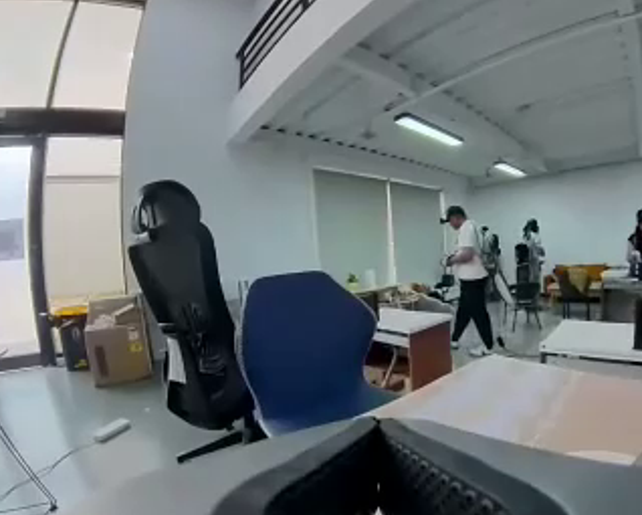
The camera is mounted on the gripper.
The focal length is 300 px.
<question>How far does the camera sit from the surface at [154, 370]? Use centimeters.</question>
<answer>around 251.3 centimeters</answer>
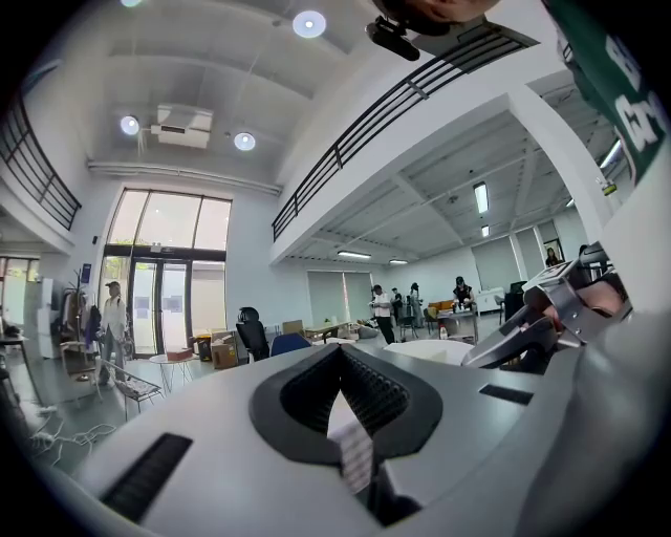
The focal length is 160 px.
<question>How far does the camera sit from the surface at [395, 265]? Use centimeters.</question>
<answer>around 669.7 centimeters</answer>
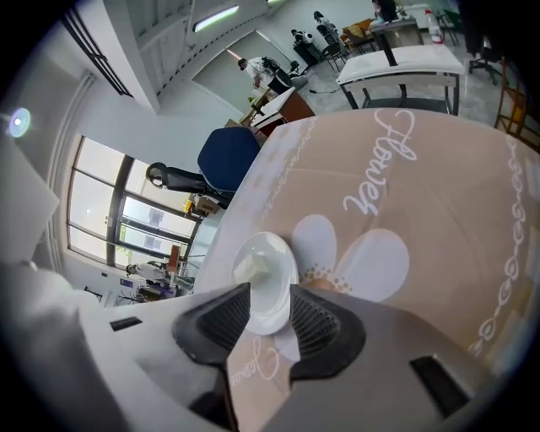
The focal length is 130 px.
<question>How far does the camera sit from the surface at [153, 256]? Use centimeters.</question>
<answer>around 296.0 centimeters</answer>
